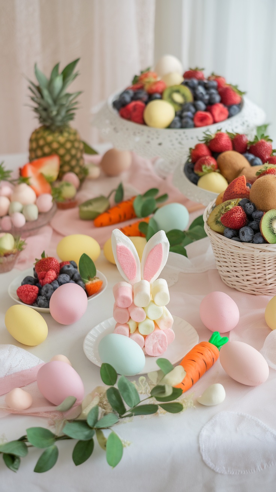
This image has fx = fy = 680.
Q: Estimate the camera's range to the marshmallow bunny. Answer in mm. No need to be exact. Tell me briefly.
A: From the lens, the marshmallow bunny is about 846 mm away.
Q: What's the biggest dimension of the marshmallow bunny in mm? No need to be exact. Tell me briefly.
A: Based on the photo, the length of the marshmallow bunny is estimated at 161 mm.
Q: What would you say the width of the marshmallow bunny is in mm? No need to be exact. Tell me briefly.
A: Width-wise, the marshmallow bunny comes in at 69 mm.
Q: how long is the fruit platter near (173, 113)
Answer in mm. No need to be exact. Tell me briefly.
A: The longest side of the fruit platter near (173, 113) is approximately 293 mm.
